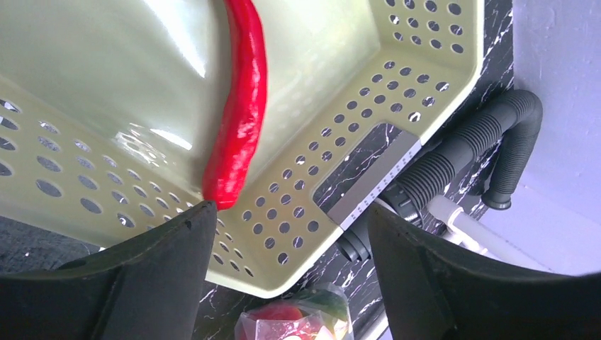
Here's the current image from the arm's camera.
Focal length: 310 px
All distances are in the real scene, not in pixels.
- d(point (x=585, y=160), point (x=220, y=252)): 648 mm
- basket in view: yes
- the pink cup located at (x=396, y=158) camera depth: no pink cup visible
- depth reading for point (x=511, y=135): 506 mm
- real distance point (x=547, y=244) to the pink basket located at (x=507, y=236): can't see any pink basket
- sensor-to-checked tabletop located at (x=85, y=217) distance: no checked tabletop in this image
